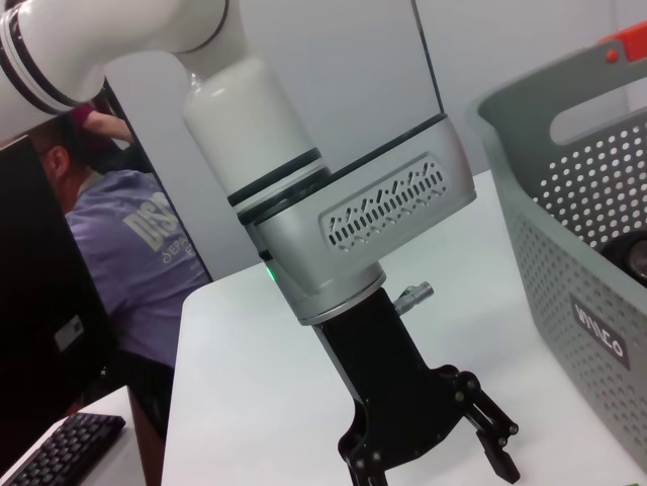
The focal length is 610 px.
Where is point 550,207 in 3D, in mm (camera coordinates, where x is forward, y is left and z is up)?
(494, -177, 32)

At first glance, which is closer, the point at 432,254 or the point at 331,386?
the point at 331,386

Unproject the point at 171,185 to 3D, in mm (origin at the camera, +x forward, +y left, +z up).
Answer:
(818, 211, 81)

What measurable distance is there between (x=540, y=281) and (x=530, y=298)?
0.168ft

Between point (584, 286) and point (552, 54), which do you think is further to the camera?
point (552, 54)

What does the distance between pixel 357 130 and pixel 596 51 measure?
0.397 m

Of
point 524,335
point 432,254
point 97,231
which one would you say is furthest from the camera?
point 97,231

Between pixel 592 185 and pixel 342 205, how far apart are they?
0.272m

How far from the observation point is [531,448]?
409 millimetres

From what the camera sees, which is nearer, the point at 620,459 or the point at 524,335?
the point at 620,459

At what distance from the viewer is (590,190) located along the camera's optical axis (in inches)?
19.60

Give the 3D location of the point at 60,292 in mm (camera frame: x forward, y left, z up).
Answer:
(878, 383, -64)

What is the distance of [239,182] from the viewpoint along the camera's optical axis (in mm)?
334

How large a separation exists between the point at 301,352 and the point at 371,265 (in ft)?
0.908

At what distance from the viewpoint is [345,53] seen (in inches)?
30.29

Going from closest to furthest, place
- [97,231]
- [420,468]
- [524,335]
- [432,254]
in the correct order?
[420,468] → [524,335] → [432,254] → [97,231]

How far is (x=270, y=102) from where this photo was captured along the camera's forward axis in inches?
13.24

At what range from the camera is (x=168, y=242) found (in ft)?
4.087

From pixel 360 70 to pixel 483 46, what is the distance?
0.515ft

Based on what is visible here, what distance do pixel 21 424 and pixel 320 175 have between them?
2.206 feet

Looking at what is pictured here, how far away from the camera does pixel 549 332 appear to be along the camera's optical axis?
0.443 metres

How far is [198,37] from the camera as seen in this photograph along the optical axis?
333mm

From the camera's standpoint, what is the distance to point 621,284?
0.930ft
